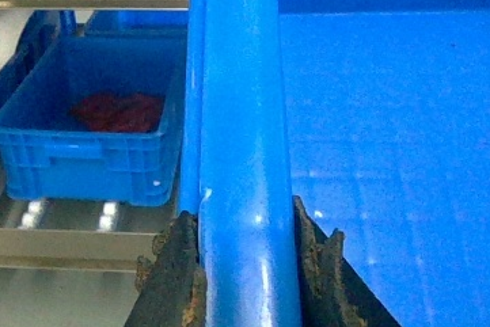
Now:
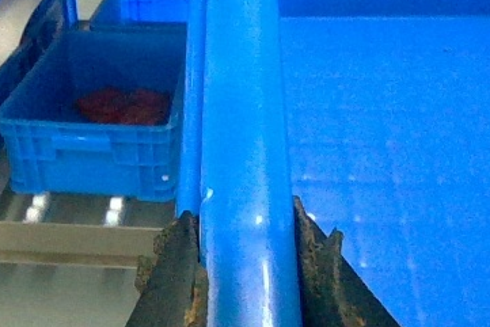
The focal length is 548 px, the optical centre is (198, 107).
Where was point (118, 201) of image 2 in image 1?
[112, 206]
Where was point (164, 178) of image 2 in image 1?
[156, 183]
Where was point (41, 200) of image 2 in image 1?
[37, 206]
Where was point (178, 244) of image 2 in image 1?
on the gripper
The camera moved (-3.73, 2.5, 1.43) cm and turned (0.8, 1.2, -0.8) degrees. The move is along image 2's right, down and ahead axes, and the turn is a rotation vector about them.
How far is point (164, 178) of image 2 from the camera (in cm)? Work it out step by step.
Same point in image 1: (156, 183)
Lens distortion: small
With the camera's turn undone = (156, 183) rotated by (-0.8, -1.2, 0.8) degrees = (143, 190)
Disparity in x = 143 − 164 = -21 px
Pixels from centre = 143 − 198 = -55 px
Depth = (focal length × move right − pixels from centre × move ahead) ÷ disparity = (548 × (-3.73) − (-55) × 1.43) ÷ (-21) = (-2044.04 − (-78.65)) ÷ (-21) = -1965.39 ÷ (-21) = 93.6 cm
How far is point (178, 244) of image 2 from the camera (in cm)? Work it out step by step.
Same point in image 1: it moves with the camera, so can't triangulate
Estimated depth ≈ 8.5 cm
